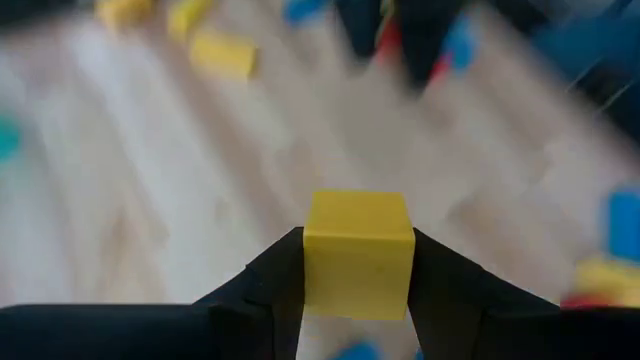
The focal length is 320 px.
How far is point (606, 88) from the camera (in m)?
0.355
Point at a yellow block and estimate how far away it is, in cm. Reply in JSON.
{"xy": [358, 229], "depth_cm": 8.5}
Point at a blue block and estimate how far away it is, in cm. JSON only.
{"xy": [621, 199], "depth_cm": 32.9}
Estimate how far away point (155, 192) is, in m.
0.314
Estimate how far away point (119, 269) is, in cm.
28.5
